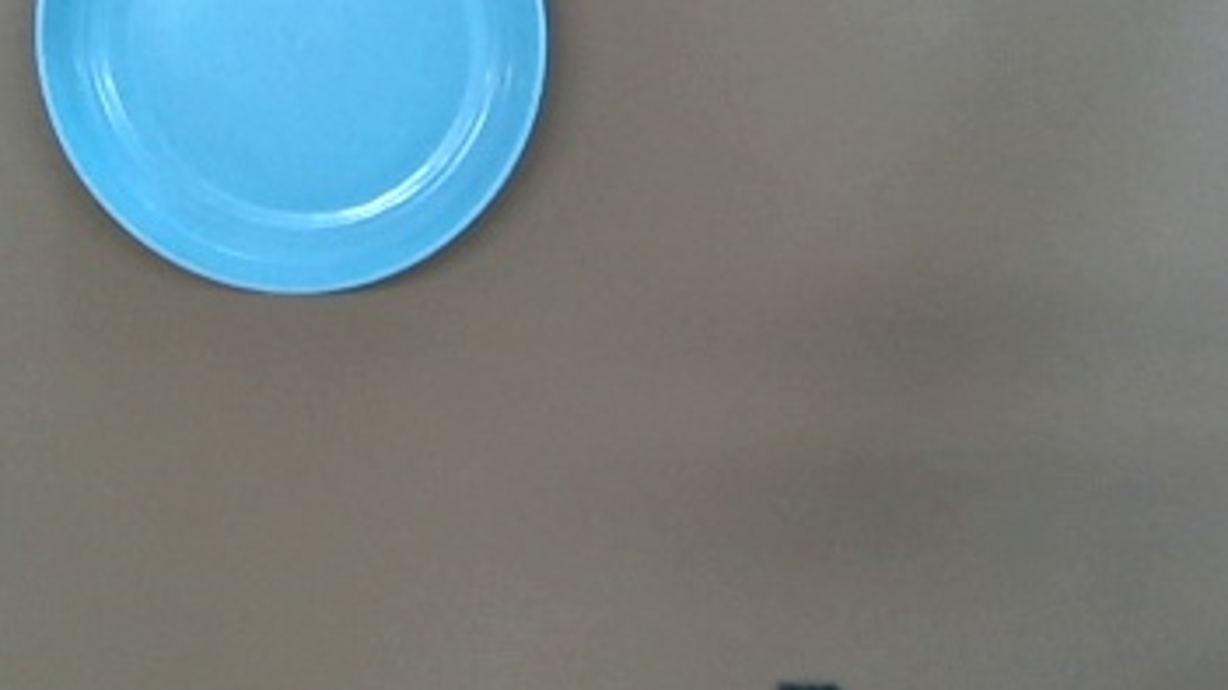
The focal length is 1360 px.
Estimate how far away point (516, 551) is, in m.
0.58
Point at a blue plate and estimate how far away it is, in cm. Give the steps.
Position in the image: (295, 15)
Edges: (36, 38), (544, 38)
Apparent span = 544 − 36 = 508 px
True span ≈ 20.0 cm
Distance = focal length × true span / apparent span = 1360 × 20.0 / 508 = 53.5 cm
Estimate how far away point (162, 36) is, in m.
0.55
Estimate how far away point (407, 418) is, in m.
0.58
